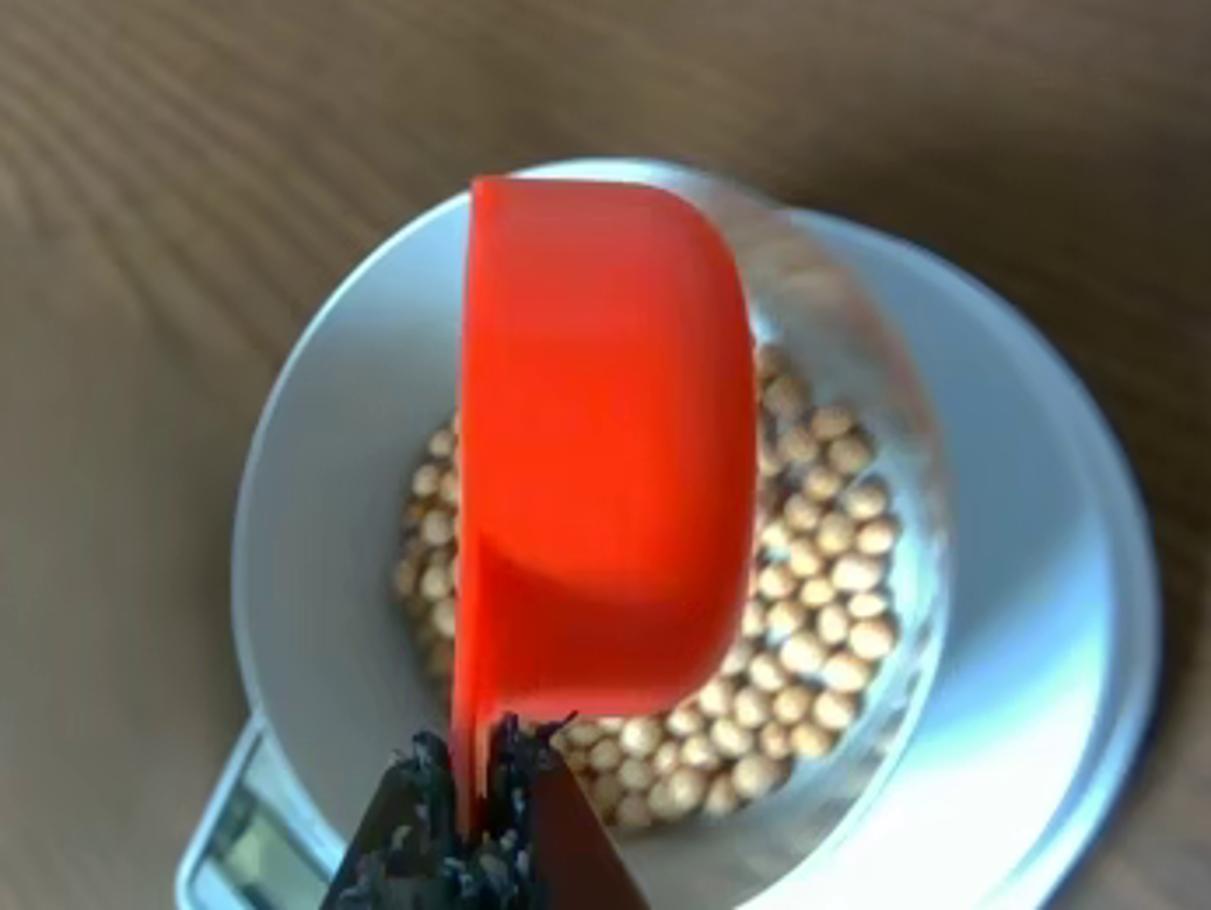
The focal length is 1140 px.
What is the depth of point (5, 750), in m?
0.354
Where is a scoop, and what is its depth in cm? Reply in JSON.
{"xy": [607, 320], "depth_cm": 9.9}
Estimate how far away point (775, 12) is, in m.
0.257
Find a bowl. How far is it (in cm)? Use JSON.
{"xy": [365, 383], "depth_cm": 21.1}
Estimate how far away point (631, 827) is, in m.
0.192
